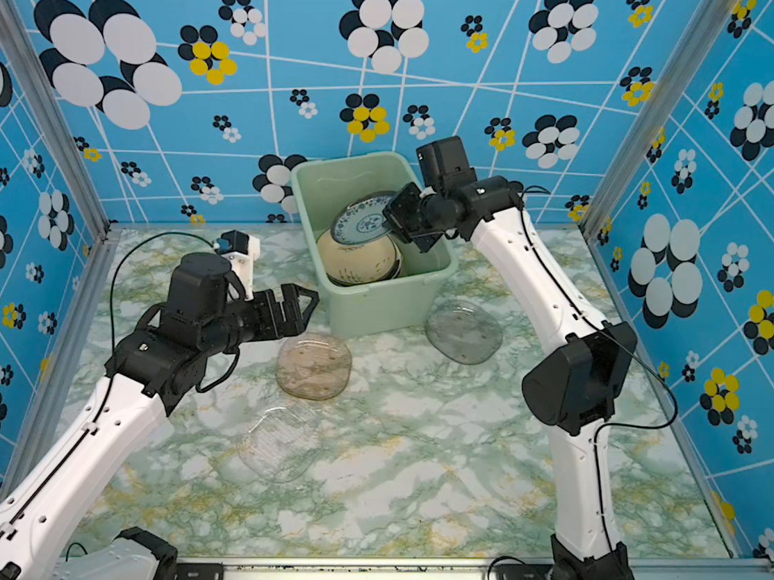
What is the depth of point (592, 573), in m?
0.639
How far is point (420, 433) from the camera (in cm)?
91.0
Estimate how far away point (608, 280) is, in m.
1.183
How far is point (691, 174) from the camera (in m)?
0.942
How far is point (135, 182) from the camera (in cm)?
117.6
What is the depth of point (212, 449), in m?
0.894
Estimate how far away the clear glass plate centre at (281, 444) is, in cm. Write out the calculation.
Opposite edges: (255, 470), (307, 418)
Physical size ≈ 12.4 cm
Size in the image = √((307 - 255)² + (470 - 418)²) = 74 px
Focal length ≈ 510 px
Depth = focal length × physical size / size in the image = 510 × 12.4 / 74 = 85.5 cm
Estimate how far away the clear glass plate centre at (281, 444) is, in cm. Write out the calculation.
Opposite edges: (256, 419), (306, 469)
Physical size ≈ 12.4 cm
Size in the image = √((306 - 256)² + (469 - 419)²) = 71 px
Depth = focal length × physical size / size in the image = 510 × 12.4 / 71 = 89.1 cm
